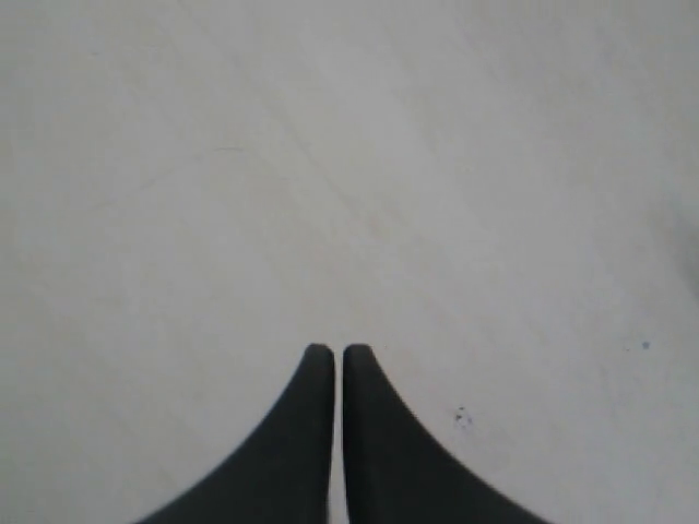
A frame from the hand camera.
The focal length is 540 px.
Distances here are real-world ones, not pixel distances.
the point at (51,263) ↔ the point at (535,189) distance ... 26.4 cm
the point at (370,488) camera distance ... 6.8 cm
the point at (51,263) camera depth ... 26.1 cm
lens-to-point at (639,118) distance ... 34.2 cm
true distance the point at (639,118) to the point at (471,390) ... 20.1 cm
